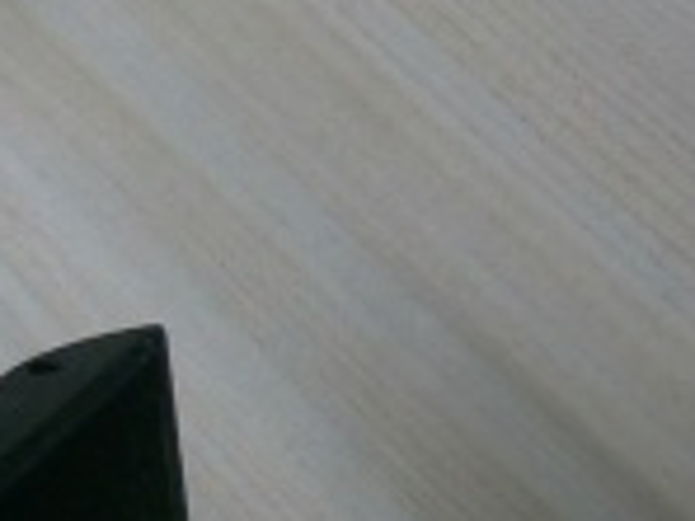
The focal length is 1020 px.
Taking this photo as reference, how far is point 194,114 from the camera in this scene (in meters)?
0.156

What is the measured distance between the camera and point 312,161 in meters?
0.150

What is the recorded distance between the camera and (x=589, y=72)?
0.461ft

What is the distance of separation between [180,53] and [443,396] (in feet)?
0.207

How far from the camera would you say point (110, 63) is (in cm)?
16.1

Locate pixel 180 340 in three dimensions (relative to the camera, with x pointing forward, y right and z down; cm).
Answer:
(15.1, -2.2, 1.1)

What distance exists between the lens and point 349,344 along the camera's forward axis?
14.4cm

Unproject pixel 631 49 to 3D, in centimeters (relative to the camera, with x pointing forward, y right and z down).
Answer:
(13.9, 4.0, -3.0)

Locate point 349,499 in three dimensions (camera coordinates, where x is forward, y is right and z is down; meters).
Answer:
(0.141, 0.001, 0.033)

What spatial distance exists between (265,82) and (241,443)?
52 mm

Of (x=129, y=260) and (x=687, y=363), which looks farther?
(x=129, y=260)

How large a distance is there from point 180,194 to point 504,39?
51mm

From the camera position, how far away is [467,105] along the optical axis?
0.475 feet

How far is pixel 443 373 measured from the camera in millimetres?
140

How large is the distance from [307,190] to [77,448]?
0.249 feet

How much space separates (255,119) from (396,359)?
4.0cm

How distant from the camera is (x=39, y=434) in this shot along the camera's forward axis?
0.076 m

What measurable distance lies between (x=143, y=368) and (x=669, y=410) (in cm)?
7.4

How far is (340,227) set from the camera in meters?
0.147
